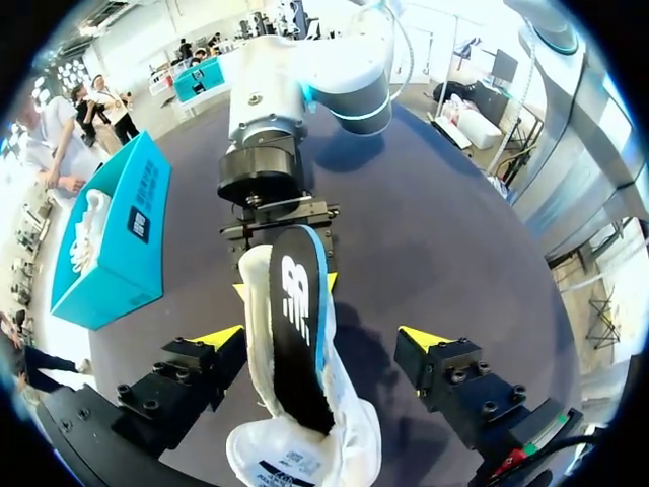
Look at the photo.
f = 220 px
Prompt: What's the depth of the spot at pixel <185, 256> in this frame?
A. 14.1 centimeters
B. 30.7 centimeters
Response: B. 30.7 centimeters

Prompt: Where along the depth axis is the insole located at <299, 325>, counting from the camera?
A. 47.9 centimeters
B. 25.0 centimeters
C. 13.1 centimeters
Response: C. 13.1 centimeters

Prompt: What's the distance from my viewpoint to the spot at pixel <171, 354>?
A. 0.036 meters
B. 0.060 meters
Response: B. 0.060 meters

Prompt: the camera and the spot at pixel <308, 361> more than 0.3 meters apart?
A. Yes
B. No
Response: B. No

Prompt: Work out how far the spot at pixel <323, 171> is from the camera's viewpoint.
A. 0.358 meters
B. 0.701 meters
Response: A. 0.358 meters

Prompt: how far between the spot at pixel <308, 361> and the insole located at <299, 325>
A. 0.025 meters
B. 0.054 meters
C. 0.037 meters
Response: A. 0.025 meters

